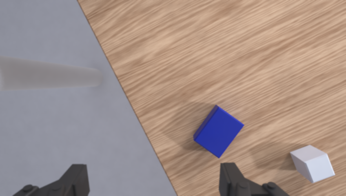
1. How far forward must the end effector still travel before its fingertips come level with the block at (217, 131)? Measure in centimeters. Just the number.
11
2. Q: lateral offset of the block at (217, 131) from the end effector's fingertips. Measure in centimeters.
right: 6
